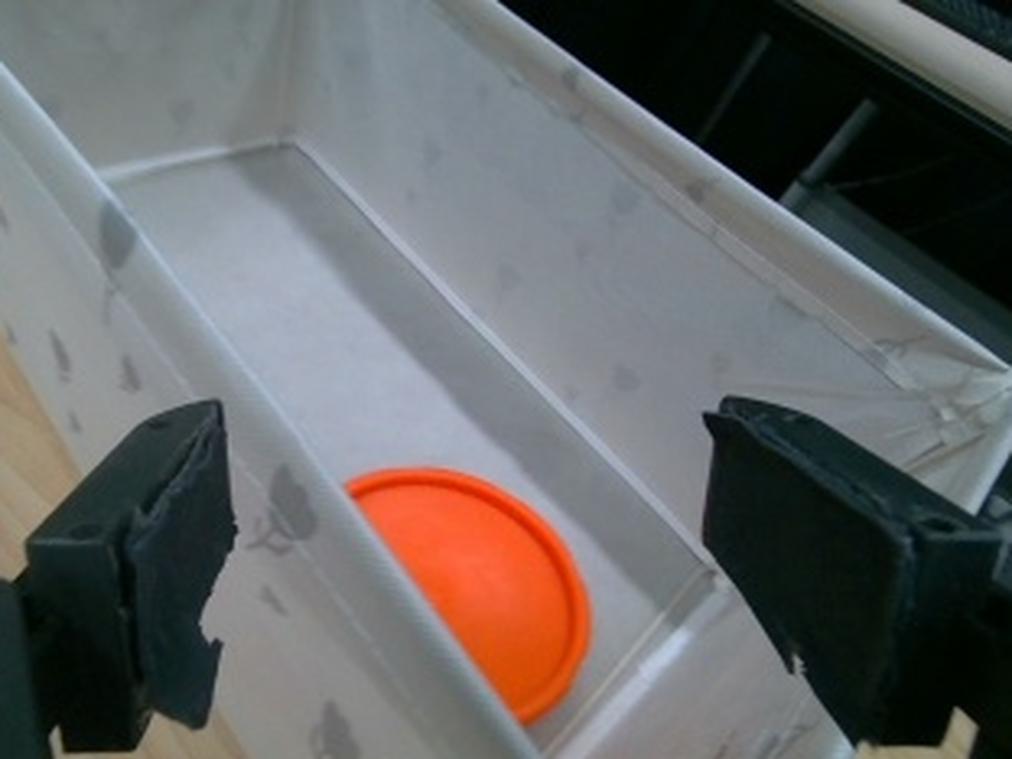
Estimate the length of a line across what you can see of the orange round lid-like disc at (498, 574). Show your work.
Physical span ≈ 12.5 cm
Opposite edges: (418, 466), (575, 678)
Span in pixels = √((575 - 418)² + (678 - 466)²) = 264 px
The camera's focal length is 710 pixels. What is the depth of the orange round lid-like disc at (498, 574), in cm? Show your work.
Distance from the camera = focal length · physical span / span in pixels = 710 · 12.5 / 264 = 33.6 cm
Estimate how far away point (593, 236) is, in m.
0.405
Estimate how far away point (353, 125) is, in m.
0.519
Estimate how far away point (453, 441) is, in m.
0.426
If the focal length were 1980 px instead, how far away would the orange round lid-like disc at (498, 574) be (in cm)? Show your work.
Distance from the camera = focal length · physical span / span in pixels = 1980 · 12.5 / 264 = 93.8 cm
